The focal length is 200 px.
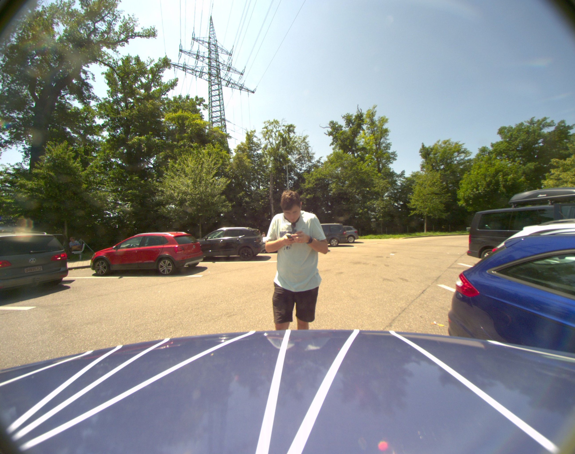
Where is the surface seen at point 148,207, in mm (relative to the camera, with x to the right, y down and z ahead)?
(-14517, -2220, 20874)

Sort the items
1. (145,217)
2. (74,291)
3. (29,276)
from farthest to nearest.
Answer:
1. (145,217)
2. (74,291)
3. (29,276)

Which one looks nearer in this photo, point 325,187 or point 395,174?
point 325,187

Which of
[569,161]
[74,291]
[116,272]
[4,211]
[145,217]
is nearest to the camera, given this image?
[74,291]

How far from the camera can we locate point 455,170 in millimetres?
38662

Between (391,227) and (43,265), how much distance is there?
39555 millimetres

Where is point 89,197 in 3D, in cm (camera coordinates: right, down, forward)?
(-1268, -200, 1286)

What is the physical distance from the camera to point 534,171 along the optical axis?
46662mm

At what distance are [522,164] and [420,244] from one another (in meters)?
54.0

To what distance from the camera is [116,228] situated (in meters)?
19.2

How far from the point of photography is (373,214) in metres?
27.9

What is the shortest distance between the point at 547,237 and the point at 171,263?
29.0ft

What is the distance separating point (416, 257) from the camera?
31.8 ft

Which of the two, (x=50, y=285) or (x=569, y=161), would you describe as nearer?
(x=50, y=285)

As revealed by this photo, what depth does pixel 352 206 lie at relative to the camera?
26.8m

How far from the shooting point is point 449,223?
36235 millimetres

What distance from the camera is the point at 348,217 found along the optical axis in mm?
30308

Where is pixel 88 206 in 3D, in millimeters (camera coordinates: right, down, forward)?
(-12071, -1372, 12183)

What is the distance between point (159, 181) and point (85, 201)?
307 inches

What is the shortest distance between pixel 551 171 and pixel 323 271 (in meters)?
23.3

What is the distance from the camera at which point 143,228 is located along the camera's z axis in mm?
20876

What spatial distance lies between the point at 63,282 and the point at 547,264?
9.39m

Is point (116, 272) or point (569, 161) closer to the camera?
point (116, 272)
